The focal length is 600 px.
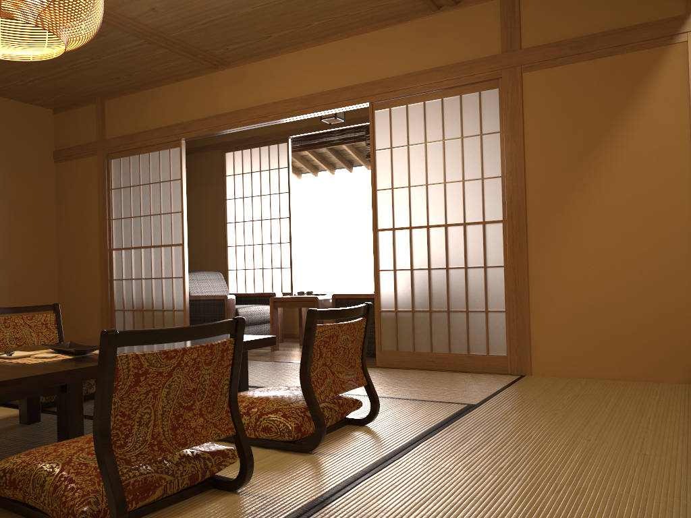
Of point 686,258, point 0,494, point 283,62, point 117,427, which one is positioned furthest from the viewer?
point 283,62

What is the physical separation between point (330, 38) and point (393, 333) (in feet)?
10.9

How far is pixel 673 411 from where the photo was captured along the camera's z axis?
2.74m

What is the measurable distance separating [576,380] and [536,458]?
1628 mm

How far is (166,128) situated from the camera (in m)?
5.41

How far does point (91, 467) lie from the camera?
1665 millimetres

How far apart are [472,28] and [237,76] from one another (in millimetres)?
2022

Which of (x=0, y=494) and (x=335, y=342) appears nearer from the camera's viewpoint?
(x=0, y=494)

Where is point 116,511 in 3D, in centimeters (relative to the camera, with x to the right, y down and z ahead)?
(-56, 58, 145)

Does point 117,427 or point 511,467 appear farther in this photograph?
point 511,467

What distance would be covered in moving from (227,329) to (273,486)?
54 centimetres

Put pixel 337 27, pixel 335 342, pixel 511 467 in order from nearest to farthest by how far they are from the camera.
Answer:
pixel 511 467 → pixel 335 342 → pixel 337 27

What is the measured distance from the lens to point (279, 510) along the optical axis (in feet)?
5.58

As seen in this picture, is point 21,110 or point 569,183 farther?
point 21,110

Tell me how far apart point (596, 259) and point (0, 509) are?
3237mm

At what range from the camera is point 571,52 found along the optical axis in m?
3.67

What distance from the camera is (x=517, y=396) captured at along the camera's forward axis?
3.17 m

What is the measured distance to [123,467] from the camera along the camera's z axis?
1517mm

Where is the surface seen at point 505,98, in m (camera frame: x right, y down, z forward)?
(1.04, -1.12, 3.88)

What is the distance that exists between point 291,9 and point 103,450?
3435mm

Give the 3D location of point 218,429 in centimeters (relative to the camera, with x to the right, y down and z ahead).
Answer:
(-38, 47, 178)

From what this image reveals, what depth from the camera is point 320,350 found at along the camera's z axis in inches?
91.2

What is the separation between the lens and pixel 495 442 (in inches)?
91.8
